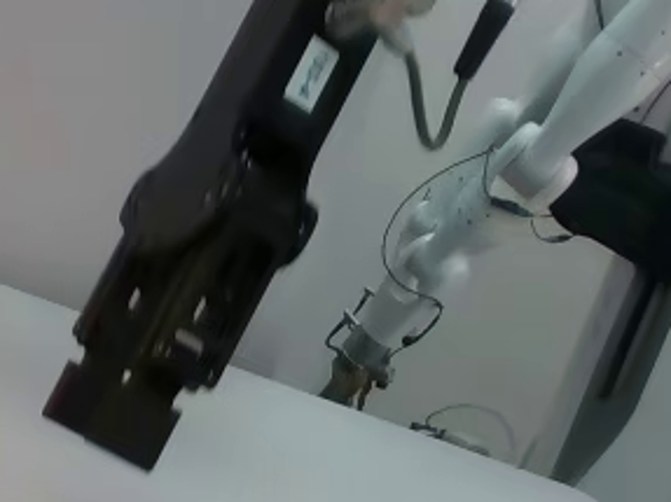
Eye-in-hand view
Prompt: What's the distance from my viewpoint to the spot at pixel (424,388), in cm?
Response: 246.5 centimeters.

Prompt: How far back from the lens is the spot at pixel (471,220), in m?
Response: 1.922 meters.

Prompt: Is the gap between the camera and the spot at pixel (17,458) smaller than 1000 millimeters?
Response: Yep.

